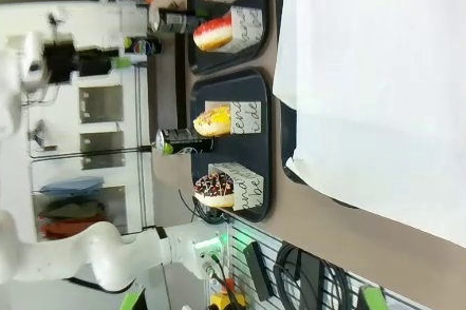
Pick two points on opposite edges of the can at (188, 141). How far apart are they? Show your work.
True span ≈ 11.8 cm
Endpoints: (155, 141), (212, 141)
Span in pixels = 212 - 155 = 57 px
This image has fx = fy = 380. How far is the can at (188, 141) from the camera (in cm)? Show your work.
Depth = focal length × true span / span in pixels = 380 × 11.8 / 57 = 78.7 cm
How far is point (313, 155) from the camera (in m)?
0.484
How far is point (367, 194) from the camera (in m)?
0.399
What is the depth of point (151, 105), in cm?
118.7
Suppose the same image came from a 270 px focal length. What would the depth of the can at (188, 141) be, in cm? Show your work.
Depth = focal length × true span / span in pixels = 270 × 11.8 / 57 = 55.9 cm
